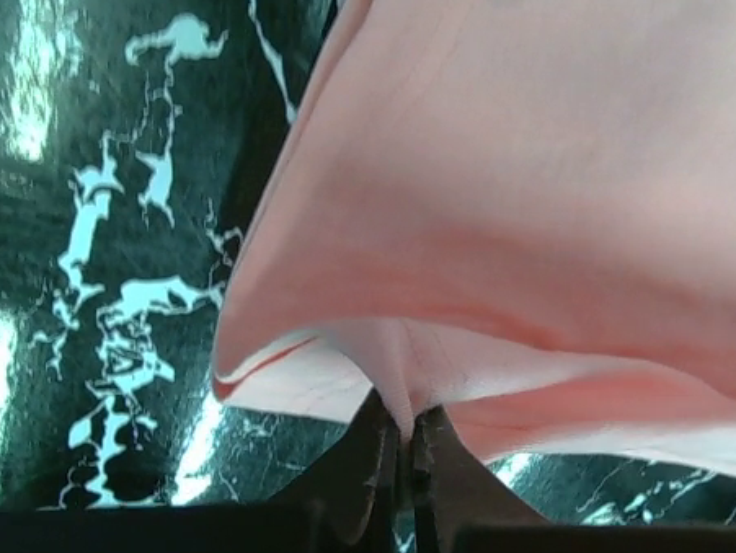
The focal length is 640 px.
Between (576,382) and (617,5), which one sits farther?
(576,382)

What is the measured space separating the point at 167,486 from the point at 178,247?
4.49 inches

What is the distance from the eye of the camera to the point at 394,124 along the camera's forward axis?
177mm

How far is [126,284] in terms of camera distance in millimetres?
197

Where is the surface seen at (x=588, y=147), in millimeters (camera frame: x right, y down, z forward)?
(66, -38, 188)

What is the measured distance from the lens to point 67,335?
205 millimetres

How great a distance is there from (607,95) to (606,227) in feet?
0.15

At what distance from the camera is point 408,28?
0.535 feet

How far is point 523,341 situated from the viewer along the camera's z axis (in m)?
0.22

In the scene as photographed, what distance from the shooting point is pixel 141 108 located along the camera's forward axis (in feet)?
0.55

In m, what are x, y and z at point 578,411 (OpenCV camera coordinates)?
(0.078, 0.050, 0.228)

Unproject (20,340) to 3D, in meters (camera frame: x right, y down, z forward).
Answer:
(-0.107, 0.020, 0.203)

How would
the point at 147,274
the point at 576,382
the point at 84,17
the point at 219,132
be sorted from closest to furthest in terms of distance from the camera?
the point at 84,17, the point at 219,132, the point at 147,274, the point at 576,382

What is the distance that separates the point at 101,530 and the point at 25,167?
162mm

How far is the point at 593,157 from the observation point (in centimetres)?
19.0

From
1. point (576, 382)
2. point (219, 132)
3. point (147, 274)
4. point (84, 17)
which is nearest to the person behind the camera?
point (84, 17)

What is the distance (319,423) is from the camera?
0.25 meters

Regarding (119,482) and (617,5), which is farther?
(119,482)

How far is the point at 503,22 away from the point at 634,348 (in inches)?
5.19

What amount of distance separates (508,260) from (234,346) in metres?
0.09

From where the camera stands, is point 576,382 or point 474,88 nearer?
point 474,88

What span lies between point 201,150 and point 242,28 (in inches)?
1.34

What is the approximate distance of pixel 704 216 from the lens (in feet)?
0.69
